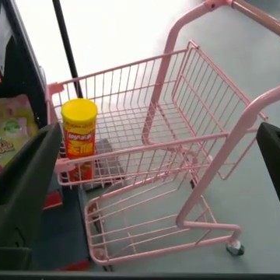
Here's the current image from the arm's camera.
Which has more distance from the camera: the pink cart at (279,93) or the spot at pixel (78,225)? spot at pixel (78,225)
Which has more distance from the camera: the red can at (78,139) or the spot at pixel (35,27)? spot at pixel (35,27)
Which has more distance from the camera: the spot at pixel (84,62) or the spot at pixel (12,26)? spot at pixel (84,62)
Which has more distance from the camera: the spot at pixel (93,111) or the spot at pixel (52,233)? spot at pixel (52,233)
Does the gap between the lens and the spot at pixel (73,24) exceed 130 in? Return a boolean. false
